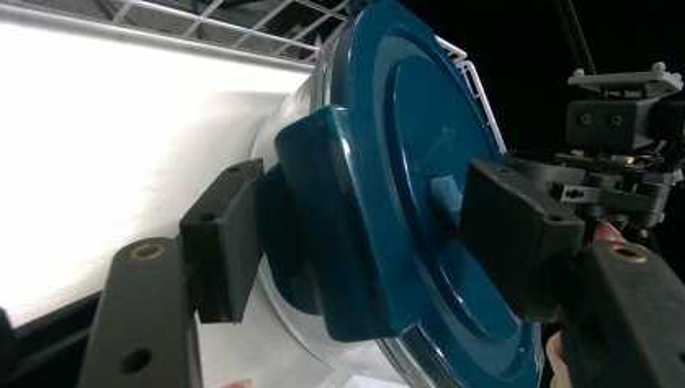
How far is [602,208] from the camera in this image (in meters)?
0.182

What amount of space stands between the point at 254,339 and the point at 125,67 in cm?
10.1

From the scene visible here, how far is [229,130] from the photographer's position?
5.52 inches

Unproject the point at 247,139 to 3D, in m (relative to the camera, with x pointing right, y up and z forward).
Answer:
(-0.039, 0.022, 0.147)

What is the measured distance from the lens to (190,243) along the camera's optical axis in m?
0.070

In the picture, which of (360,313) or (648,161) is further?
(648,161)

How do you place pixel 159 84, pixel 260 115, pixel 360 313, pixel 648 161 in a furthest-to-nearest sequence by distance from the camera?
pixel 648 161 > pixel 260 115 > pixel 159 84 > pixel 360 313

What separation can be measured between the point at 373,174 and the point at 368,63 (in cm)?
3.2

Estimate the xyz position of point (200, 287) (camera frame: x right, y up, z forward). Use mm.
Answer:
(-28, -18, 69)

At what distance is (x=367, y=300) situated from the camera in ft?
0.223

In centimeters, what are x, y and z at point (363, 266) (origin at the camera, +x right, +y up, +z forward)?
(0.4, -1.4, 6.9)

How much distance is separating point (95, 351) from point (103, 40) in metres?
0.107

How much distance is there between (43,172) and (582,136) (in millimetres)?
285

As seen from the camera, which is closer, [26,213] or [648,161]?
[26,213]

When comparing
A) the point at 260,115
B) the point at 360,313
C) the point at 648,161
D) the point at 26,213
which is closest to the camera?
the point at 360,313

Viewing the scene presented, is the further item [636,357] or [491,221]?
[491,221]

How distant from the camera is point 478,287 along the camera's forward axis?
102 mm

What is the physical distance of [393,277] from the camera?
0.230 ft

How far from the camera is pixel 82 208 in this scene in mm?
98

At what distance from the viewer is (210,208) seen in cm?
7.4

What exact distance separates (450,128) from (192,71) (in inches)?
3.97

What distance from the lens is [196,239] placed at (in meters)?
0.069

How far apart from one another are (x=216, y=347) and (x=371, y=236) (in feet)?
0.230
